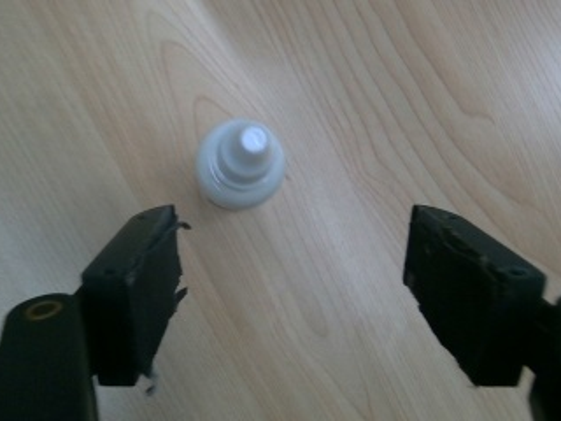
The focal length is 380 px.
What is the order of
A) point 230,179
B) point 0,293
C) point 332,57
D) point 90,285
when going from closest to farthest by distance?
point 90,285, point 230,179, point 0,293, point 332,57

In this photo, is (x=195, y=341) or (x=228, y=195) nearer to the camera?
(x=228, y=195)

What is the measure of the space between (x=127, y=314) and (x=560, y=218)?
0.751 ft

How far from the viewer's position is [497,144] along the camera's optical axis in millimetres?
204

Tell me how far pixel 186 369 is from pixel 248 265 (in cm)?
5.4

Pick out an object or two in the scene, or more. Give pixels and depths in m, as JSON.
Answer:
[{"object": "bottle", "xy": [239, 162], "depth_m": 0.102}]

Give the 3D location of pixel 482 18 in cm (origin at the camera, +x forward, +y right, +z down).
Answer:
(20.5, 10.6, -10.1)

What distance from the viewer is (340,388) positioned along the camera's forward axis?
184mm

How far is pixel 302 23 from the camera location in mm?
185

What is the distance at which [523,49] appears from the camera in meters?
0.209

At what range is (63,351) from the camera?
5.5cm

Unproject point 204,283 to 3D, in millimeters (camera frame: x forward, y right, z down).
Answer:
(172, -35, 33)

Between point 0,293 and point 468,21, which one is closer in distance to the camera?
point 0,293

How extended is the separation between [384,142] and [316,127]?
1.40 inches

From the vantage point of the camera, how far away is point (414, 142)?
0.638ft

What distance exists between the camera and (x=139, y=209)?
0.168 metres

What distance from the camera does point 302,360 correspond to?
18.0 cm

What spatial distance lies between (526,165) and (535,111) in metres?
0.030
